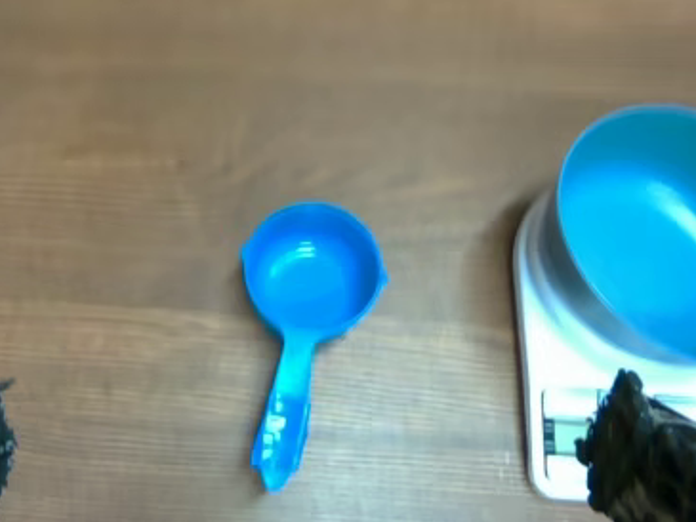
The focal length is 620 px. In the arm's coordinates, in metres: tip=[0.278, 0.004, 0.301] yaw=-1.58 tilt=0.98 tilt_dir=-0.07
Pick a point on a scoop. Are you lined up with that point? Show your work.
Scoop: at (313, 263)
Spot straight below the gripper: (261, 515)
Error right in the image ≈ 0.030 m
Error up in the image ≈ 0.158 m
Image right, in the arm's axes = (cos(yaw), sin(yaw)) = (cos(-1.58), sin(-1.58)) = (-0.009, -1.000)
Image up, in the arm's axes = (-sin(yaw), cos(yaw)) = (1.000, -0.009)
Move = error right × image right + error up × image up = 0.030 × (-0.009, -1.000) + 0.158 × (1.000, -0.009) = (0.158, -0.031) m
Target = tip + move = (0.278, 0.004) + (0.158, -0.031) = (0.436, -0.027) m
Distance to move = √(0.158² + (-0.031)²) = 0.161 m
Lined up (within 0.02 m)? 0.161 ≥ 0.02, so no
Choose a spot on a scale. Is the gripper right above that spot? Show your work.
Scale: at (571, 361)
Spot straight below the gripper: (261, 515)
Error right in the image ≈ 0.196 m
Error up in the image ≈ 0.090 m
Image right, in the arm's axes = (cos(yaw), sin(yaw)) = (cos(-1.58), sin(-1.58)) = (-0.009, -1.000)
Image up, in the arm's axes = (-sin(yaw), cos(yaw)) = (1.000, -0.009)
Move = error right × image right + error up × image up = 0.196 × (-0.009, -1.000) + 0.090 × (1.000, -0.009) = (0.088, -0.197) m
Target = tip + move = (0.278, 0.004) + (0.088, -0.197) = (0.366, -0.193) m
Distance to move = √(0.088² + (-0.197)²) = 0.216 m
Lined up (within 0.02 m)? 0.216 ≥ 0.02, so no
